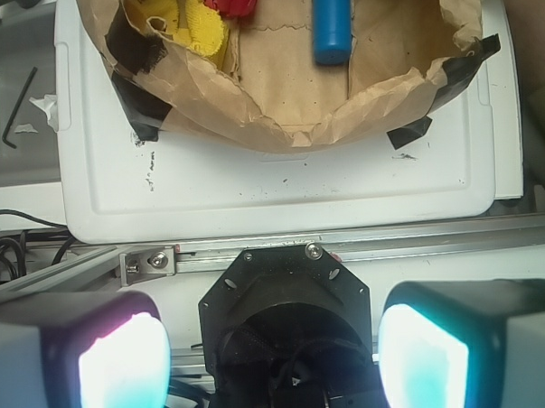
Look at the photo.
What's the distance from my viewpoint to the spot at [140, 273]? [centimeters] 27cm
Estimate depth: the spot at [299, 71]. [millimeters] 251mm
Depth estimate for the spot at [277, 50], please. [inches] 10in
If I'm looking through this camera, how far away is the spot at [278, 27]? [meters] 0.25m
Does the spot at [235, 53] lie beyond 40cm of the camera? No
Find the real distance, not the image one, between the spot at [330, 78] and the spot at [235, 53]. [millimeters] 82mm
